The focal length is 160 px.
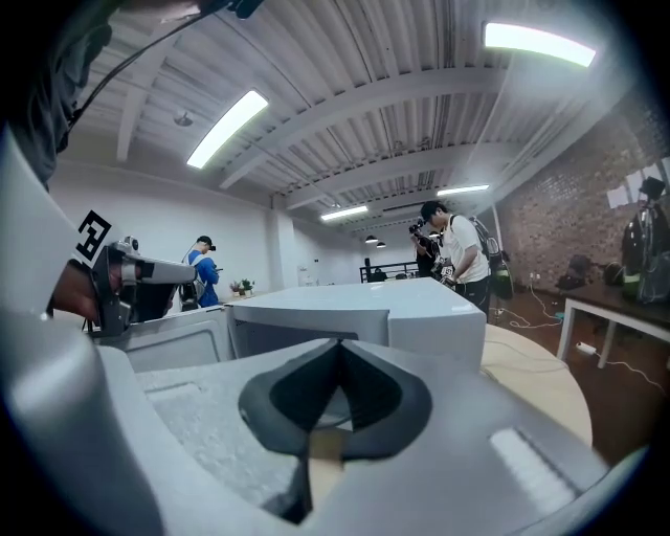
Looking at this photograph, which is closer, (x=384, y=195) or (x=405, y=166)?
(x=405, y=166)

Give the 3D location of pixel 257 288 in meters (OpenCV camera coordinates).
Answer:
(-1.671, 0.504, 2.937)

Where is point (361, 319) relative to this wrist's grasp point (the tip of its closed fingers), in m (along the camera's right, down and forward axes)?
(0.033, 0.014, 0.075)

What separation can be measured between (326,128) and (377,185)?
6.879 ft

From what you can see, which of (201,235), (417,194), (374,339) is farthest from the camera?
(417,194)

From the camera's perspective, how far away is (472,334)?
4.24 inches

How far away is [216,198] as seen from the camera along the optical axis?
2.211 meters

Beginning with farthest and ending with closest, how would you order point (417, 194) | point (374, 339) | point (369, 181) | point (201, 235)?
point (417, 194) → point (369, 181) → point (201, 235) → point (374, 339)

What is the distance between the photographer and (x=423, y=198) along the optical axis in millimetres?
3833

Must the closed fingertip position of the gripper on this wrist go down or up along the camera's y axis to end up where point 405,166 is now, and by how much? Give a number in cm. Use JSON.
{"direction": "up", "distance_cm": 173.4}

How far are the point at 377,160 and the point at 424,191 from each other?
2.019m

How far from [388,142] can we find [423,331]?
2878mm

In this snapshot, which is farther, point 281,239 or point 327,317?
point 281,239

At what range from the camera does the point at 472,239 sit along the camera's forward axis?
106.0 centimetres

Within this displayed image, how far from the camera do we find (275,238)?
3.276m

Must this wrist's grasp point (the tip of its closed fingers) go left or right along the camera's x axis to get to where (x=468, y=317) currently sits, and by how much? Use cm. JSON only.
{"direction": "right", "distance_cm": 11.8}

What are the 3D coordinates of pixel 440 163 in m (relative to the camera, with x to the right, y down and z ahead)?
(1.689, -1.683, 2.145)

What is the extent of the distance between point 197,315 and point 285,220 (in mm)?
3589

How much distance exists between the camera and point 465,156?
1.943m

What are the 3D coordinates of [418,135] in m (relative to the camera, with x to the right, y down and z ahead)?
(1.202, -1.972, 1.891)

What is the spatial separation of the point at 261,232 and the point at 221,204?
99.7 cm

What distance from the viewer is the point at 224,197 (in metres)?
2.352

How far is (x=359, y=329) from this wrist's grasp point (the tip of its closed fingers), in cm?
8.7

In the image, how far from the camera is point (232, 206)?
251.9 cm

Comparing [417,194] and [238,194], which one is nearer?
[238,194]

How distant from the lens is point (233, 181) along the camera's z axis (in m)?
2.125

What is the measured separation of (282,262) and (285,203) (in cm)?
140.7
